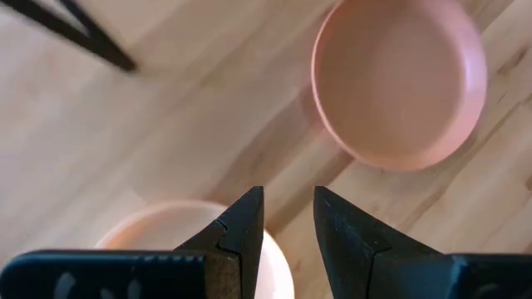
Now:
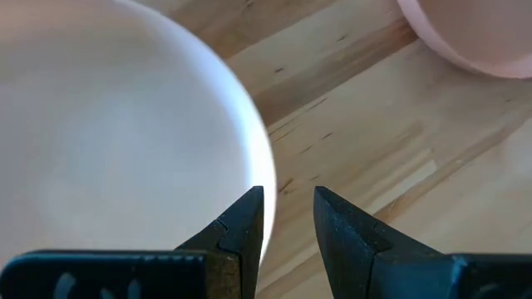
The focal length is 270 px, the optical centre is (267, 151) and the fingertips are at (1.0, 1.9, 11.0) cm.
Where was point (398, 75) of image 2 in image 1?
[352, 182]
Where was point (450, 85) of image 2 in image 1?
[387, 178]
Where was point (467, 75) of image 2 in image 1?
[392, 173]
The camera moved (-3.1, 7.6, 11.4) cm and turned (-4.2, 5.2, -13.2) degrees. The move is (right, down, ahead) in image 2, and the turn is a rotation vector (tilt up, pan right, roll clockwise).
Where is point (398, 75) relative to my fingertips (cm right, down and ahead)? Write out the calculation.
Same point in image 1: (352, 182)
Lens distortion: small
With the camera's turn undone = (352, 182) rotated by (4.2, -5.2, 13.2) degrees = (319, 177)
Disparity in y = 177 − 75 = 102 px
Pixels from centre = 177 − 151 = 26 px
Depth = (focal length × move down − pixels from centre × move ahead) / disparity = (270 × 7.6 − 26 × 11.4) / 102 = (2052 − 296.4) / 102 = 1755.6 / 102 = 17.2 cm
Right of the camera = (x − centre x) × depth / focal length = (398 − 267) × 17.2 / 270 = 8.3 cm
Down from the camera = (y − centre y) × depth / focal length = (75 − 151) × 17.2 / 270 = -4.8 cm
Offset = (right, down, depth) − fingertips = (8.3, -4.8, 17.2) − (1.0, 1.9, 11.0) = (7.3, -6.7, 6.2) cm
Between the fingers? no
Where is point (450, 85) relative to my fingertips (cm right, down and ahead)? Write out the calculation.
Same point in image 1: (387, 178)
Lens distortion: small
With the camera's turn undone = (387, 178) rotated by (4.2, -5.2, 13.2) degrees = (351, 181)
Disparity in x = 351 − 450 = -99 px
Pixels from centre = 351 − 267 = 84 px
Depth = (focal length × move right − pixels from centre × move ahead) / disparity = (270 × (-3.1) − 84 × 11.4) / (-99) = (-837 − 957.6) / (-99) = -1794.6 / (-99) = 18.1 cm
Right of the camera ≈ 12.4 cm
Down from the camera ≈ -4.5 cm
Offset = (right, down, depth) − fingertips = (12.4, -4.5, 18.1) − (1.0, 1.9, 11.0) = (11.4, -6.4, 7.1) cm
Between the fingers? no
